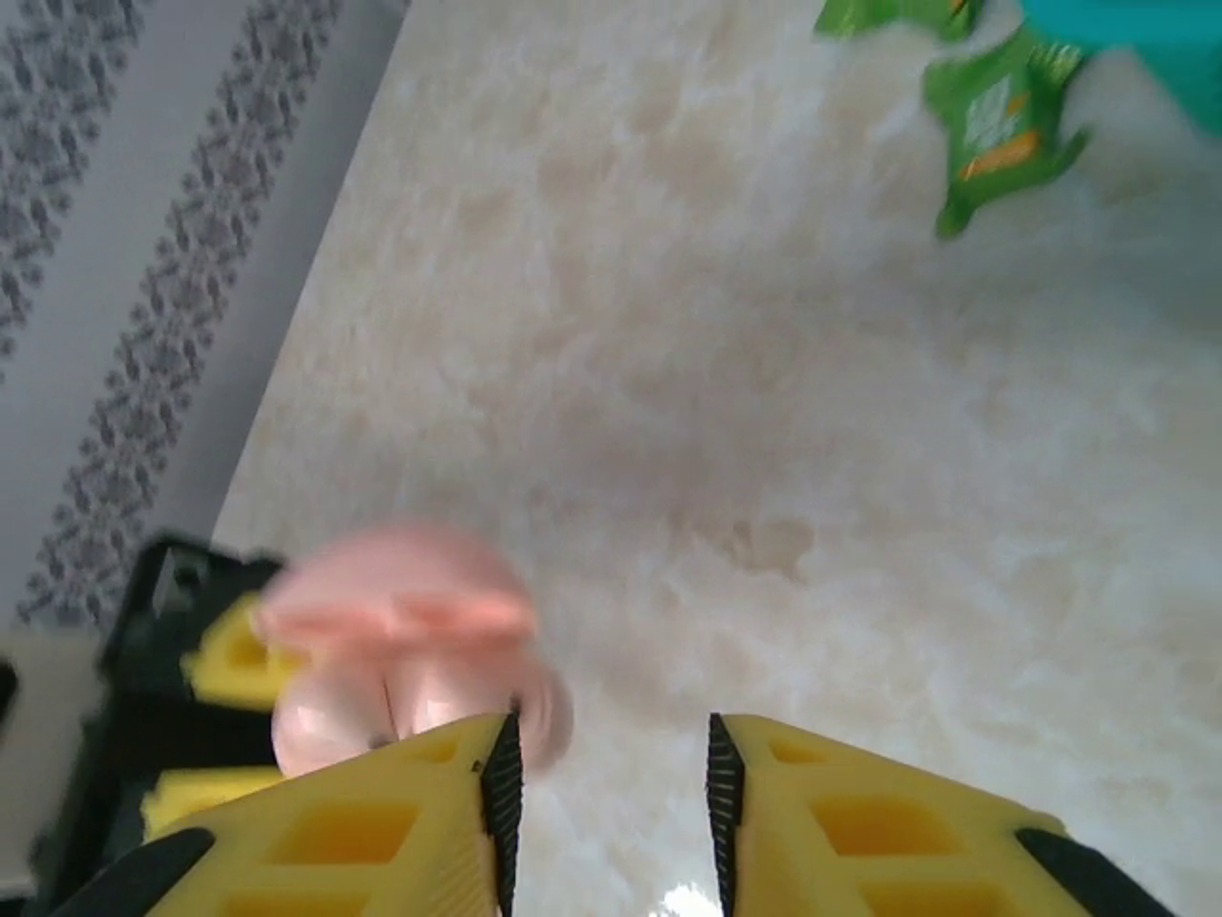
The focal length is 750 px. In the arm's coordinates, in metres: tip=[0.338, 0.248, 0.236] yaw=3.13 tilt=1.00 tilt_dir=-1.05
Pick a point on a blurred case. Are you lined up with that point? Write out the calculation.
Blurred case: pixel (394, 640)
Going straight down, the gripper lands at: (1008, 745)
Gap right in the image ≈ -0.044 m
Gap up in the image ≈ 0.016 m
Image right, in the arm's axes = (cos(yaw), sin(yaw)) = (cos(3.13), sin(3.13)) = (-1.000, 0.012)
Image up, in the arm's axes = (-sin(yaw), cos(yaw)) = (-0.012, -1.000)
Move = gap right · image right + gap up · image up = -0.044 · (-1.000, 0.012) + 0.016 · (-0.012, -1.000) = (0.044, -0.017) m
Goal = tip + move = (0.338, 0.248) + (0.044, -0.017) = (0.382, 0.231) m
Length of the move = √(0.044² + (-0.017)²) = 0.047 m
Lined up (within 0.02 m)? 0.047 ≥ 0.02, so no
